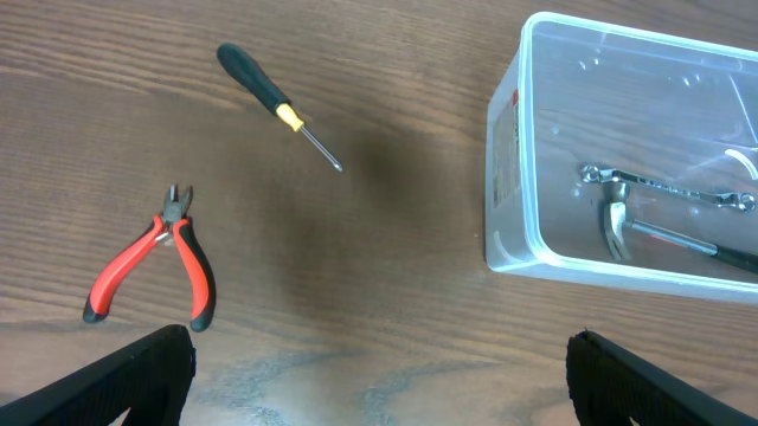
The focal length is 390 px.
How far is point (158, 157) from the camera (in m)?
0.304
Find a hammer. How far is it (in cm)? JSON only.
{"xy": [617, 220], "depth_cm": 33.6}
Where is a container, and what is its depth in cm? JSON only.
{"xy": [622, 98], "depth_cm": 35.1}
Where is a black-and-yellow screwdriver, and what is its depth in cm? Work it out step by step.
Position in the image: (243, 69)
Edges: (220, 46), (341, 167)
Size in pixels = sqrt((341 - 220)**2 + (167 - 46)**2) = 171 px
Physical size ~ 15.4 cm
Distance = focal length * physical size / size in pixels = 390 * 15.4 / 171 = 35.1 cm
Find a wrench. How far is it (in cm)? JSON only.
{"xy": [738, 200], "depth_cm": 36.6}
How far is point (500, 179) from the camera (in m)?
0.286
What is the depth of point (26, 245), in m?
0.271
